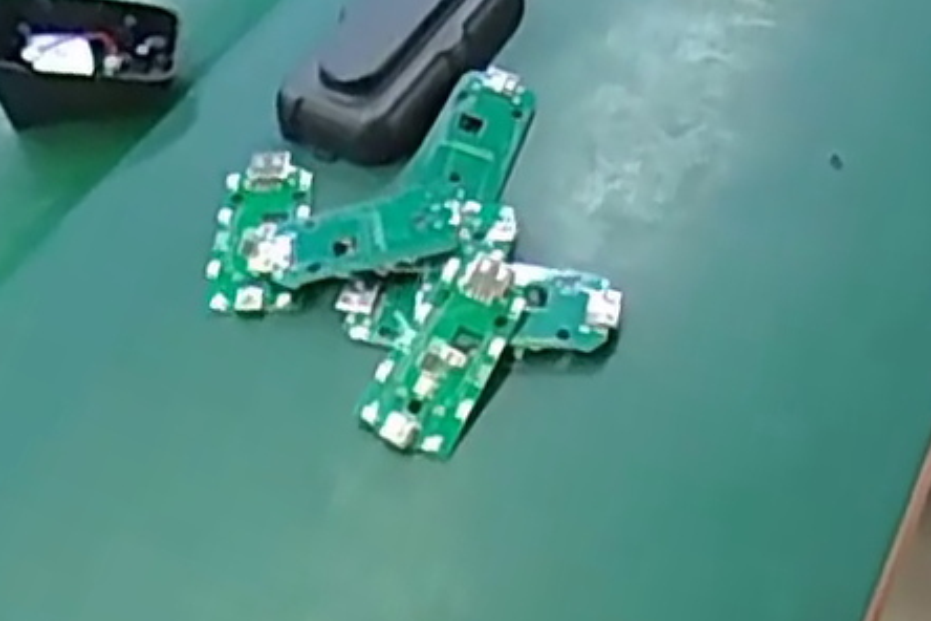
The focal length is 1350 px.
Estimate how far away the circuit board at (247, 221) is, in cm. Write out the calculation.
Endpoints: (279, 150), (245, 316)
Physical size ≈ 5.7 cm
Size in the image = √((279 − 245)² + (316 − 150)²) = 169 px
Distance from the camera = focal length × physical size ÷ size in the image = 1350 × 5.7 ÷ 169 = 45.5 cm
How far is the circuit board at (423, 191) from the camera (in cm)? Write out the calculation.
Endpoints: (290, 290), (530, 90)
Physical size ≈ 10.7 cm
Size in the image = √((530 − 290)² + (290 − 90)²) = 312 px
Distance from the camera = focal length × physical size ÷ size in the image = 1350 × 10.7 ÷ 312 = 46.3 cm
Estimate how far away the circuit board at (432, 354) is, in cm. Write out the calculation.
Endpoints: (499, 254), (393, 450)
Physical size ≈ 6.8 cm
Size in the image = √((499 − 393)² + (450 − 254)²) = 223 px
Distance from the camera = focal length × physical size ÷ size in the image = 1350 × 6.8 ÷ 223 = 41.2 cm
